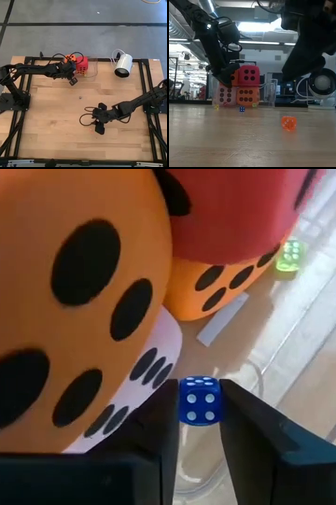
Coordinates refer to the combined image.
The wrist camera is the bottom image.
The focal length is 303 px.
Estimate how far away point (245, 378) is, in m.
0.18
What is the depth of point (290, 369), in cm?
17.5
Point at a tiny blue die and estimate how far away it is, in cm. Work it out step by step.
Position in the image: (199, 400)
Opposite edges: (200, 376), (200, 425)
Size in pixels = 425 - 376 = 49 px
Physical size ≈ 1.6 cm
Depth = focal length · physical size / size in pixels = 303 · 1.6 / 49 = 9.9 cm
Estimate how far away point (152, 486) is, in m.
0.05
